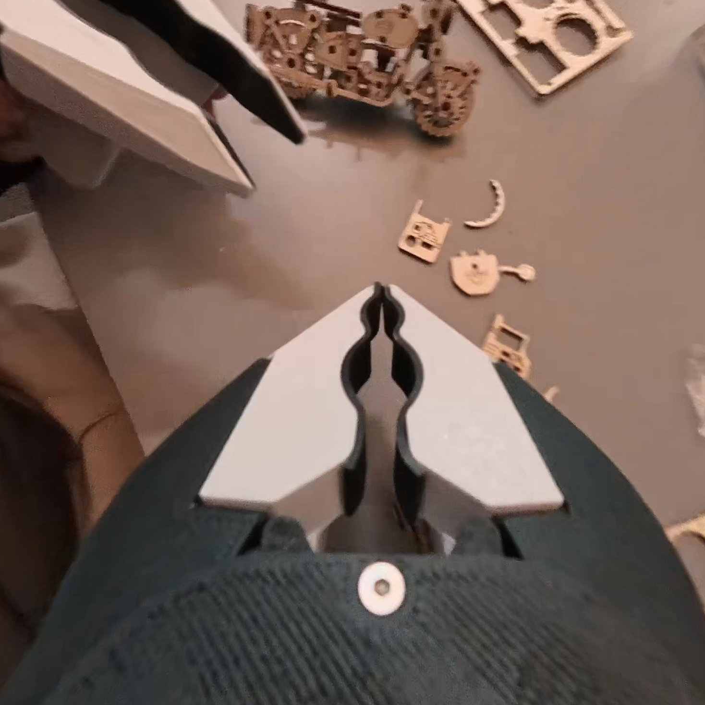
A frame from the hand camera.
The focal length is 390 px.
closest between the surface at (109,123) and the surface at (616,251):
surface at (109,123)
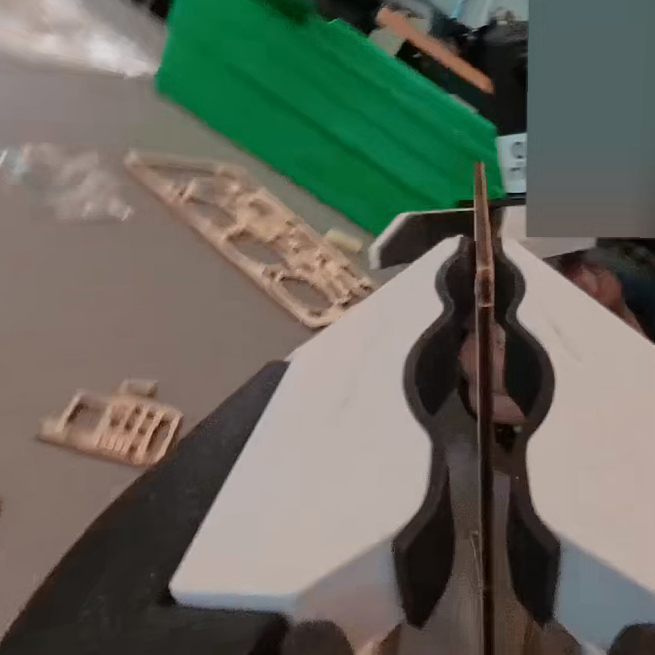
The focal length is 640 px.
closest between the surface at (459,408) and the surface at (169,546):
surface at (169,546)
